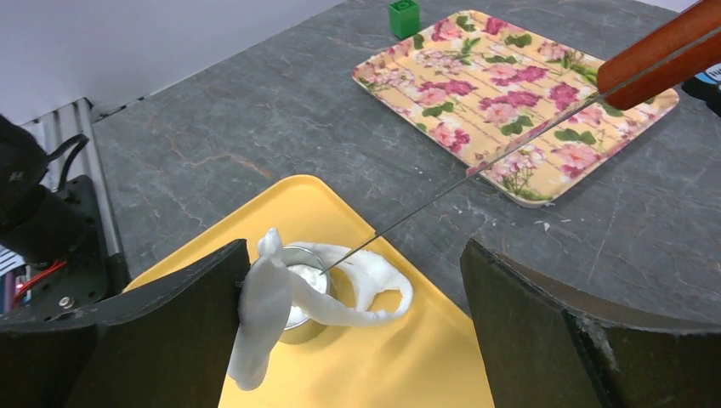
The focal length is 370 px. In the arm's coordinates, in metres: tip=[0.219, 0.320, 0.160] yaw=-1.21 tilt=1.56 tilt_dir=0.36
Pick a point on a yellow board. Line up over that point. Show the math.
Yellow board: pixel (401, 365)
Spot straight below the gripper: (388, 357)
Error right in the image ≈ 0.010 m
Error up in the image ≈ -0.006 m
Image right, in the arm's axes = (cos(yaw), sin(yaw)) = (cos(-1.21), sin(-1.21)) = (0.353, -0.936)
Image up, in the arm's axes = (-sin(yaw), cos(yaw)) = (0.936, 0.353)
Move = error right × image right + error up × image up = 0.010 × (0.353, -0.936) + (-0.006) × (0.936, 0.353) = (-0.002, -0.011) m
Target = tip + move = (0.219, 0.320) + (-0.002, -0.011) = (0.217, 0.309) m
Length of the move = √((-0.002)² + (-0.011)²) = 0.011 m
Lined up before the move (within 0.02 m)? 0.011 < 0.02, so yes
